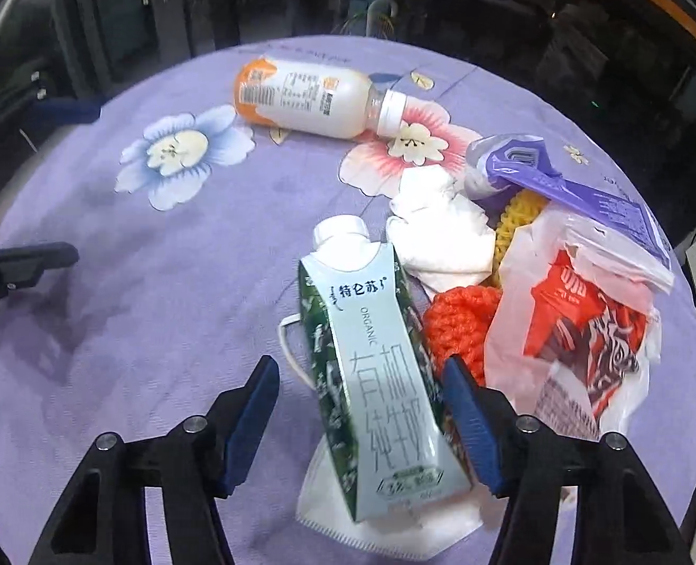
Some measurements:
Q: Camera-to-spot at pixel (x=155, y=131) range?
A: Around 267mm.
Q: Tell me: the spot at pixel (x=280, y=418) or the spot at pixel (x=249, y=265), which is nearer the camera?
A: The spot at pixel (x=280, y=418).
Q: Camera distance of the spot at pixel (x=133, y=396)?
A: Around 149mm.
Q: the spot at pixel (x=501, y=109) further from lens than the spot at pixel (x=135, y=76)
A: No.
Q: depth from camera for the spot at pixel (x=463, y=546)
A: Around 119mm.
